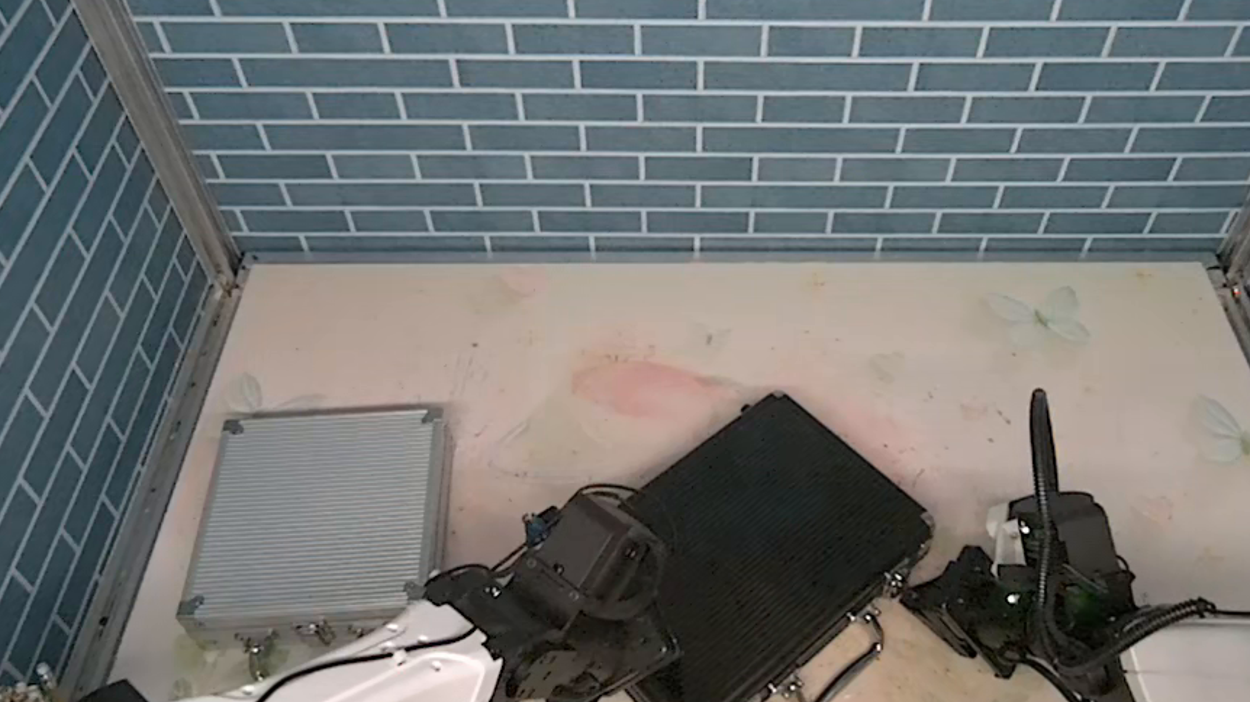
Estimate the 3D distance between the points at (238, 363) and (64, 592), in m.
0.284
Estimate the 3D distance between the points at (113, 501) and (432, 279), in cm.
39.7
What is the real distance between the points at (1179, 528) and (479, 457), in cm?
68.1
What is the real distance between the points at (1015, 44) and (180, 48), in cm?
82.8
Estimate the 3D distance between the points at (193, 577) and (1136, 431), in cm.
92.5
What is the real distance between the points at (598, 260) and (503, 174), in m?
0.163
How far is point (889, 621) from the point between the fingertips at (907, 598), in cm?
2.7
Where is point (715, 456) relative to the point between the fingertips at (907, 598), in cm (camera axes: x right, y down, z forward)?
-17.1, -12.4, 4.0
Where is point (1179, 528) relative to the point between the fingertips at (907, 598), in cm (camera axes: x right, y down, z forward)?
27.3, -5.2, 6.2
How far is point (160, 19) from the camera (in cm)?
103.4
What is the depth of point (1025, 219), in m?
1.233
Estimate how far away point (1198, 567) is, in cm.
99.9
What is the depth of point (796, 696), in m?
0.884
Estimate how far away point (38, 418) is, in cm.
92.7
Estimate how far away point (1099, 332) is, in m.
1.191
